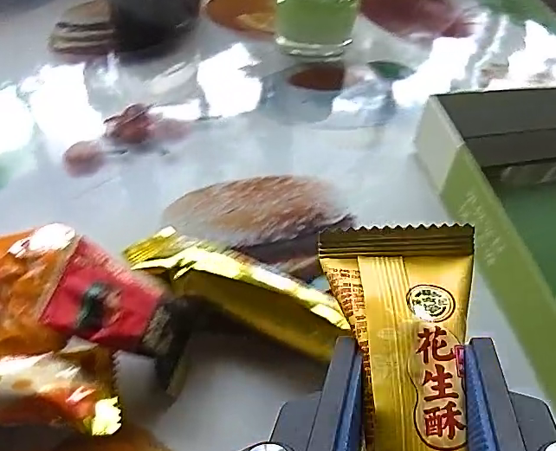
* **depth reading for point (554, 161):** 27.7 cm
* **est. distance point (107, 25) to point (524, 441):** 36.0 cm
* **farther one between point (107, 25) and point (524, 441):** Point (107, 25)
